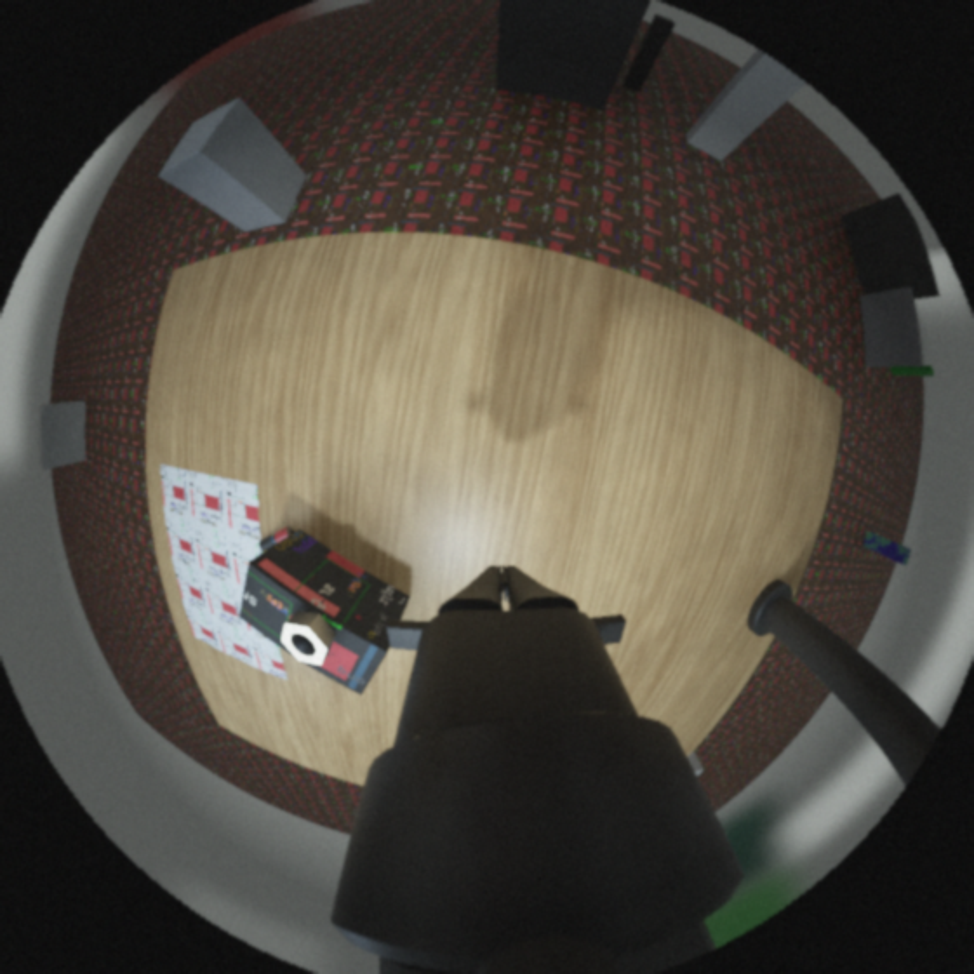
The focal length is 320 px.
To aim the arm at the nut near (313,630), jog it 0.138 m to the left and 0.070 m down.
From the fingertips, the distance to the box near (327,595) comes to 0.170 m.
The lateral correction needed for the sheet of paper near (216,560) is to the left.
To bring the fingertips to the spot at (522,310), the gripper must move 0.026 m to the right, 0.178 m up and 0.137 m forward.
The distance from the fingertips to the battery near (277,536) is 0.260 m.
